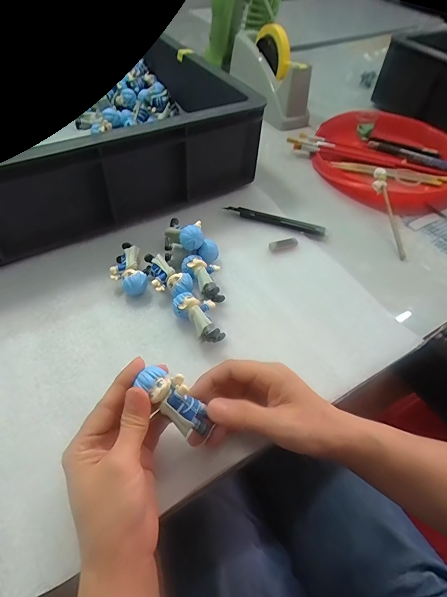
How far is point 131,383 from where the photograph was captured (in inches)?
9.93

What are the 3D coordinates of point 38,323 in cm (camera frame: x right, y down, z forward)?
(-19.0, 2.6, 35.8)

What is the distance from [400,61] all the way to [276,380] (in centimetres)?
78.6

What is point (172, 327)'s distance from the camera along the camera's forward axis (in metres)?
0.364

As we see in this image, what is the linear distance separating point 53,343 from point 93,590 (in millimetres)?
213

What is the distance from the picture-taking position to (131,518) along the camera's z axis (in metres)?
0.214

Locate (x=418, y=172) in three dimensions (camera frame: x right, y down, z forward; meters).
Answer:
(0.336, -0.217, 0.601)

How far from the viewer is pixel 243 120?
45.5cm

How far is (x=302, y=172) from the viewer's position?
1.898 feet

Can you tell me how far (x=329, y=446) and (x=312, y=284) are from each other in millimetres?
213

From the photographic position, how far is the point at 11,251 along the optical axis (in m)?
0.395

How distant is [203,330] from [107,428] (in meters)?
0.127

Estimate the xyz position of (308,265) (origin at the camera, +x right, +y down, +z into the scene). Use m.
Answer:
(0.106, -0.041, 0.436)

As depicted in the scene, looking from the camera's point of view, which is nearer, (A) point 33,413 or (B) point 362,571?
(A) point 33,413

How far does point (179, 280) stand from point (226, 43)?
661mm

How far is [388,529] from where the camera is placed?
40.1 centimetres

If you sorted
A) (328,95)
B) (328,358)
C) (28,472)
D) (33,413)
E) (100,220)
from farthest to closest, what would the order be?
(328,95)
(100,220)
(328,358)
(33,413)
(28,472)

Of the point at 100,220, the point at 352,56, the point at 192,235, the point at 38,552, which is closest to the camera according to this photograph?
the point at 38,552

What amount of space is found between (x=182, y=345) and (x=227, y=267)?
0.402ft

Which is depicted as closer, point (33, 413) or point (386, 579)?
point (33, 413)

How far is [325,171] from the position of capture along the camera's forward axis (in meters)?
0.573

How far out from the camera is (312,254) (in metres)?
0.449

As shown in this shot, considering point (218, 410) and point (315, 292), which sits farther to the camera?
point (315, 292)
